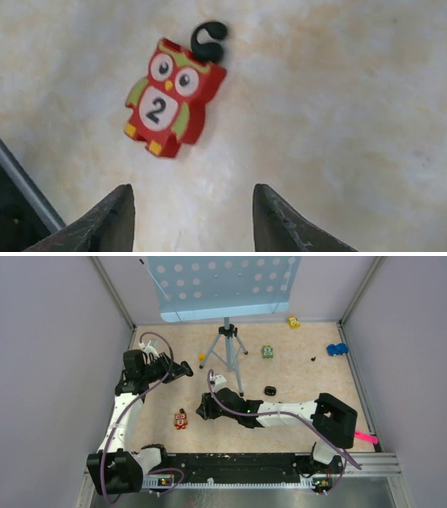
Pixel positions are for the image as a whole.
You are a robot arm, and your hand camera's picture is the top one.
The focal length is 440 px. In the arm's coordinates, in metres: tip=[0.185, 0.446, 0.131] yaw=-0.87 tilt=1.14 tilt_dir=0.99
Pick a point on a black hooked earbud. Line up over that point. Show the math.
Black hooked earbud: at (210, 41)
Where the gripper would land: (301, 203)
Error right in the image ≈ -0.057 m
Error up in the image ≈ 0.107 m
Image right, in the arm's axes = (cos(yaw), sin(yaw)) = (cos(-0.87), sin(-0.87)) = (0.645, -0.764)
Image up, in the arm's axes = (-sin(yaw), cos(yaw)) = (0.764, 0.645)
Move = error right · image right + error up · image up = -0.057 · (0.645, -0.764) + 0.107 · (0.764, 0.645) = (0.045, 0.113) m
Target = tip + move = (0.185, 0.446) + (0.045, 0.113) = (0.230, 0.559) m
Distance to move = √(0.045² + 0.113²) = 0.122 m
Lined up already (within 0.02 m)? 0.122 ≥ 0.02, so no
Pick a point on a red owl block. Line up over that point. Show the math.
Red owl block: at (172, 96)
Where the gripper would land: (301, 203)
Error right in the image ≈ -0.074 m
Error up in the image ≈ 0.068 m
Image right, in the arm's axes = (cos(yaw), sin(yaw)) = (cos(-0.87), sin(-0.87)) = (0.645, -0.764)
Image up, in the arm's axes = (-sin(yaw), cos(yaw)) = (0.764, 0.645)
Move = error right · image right + error up · image up = -0.074 · (0.645, -0.764) + 0.068 · (0.764, 0.645) = (0.004, 0.100) m
Target = tip + move = (0.185, 0.446) + (0.004, 0.100) = (0.189, 0.546) m
Distance to move = √(0.004² + 0.100²) = 0.100 m
Lined up already (within 0.02 m)? 0.100 ≥ 0.02, so no
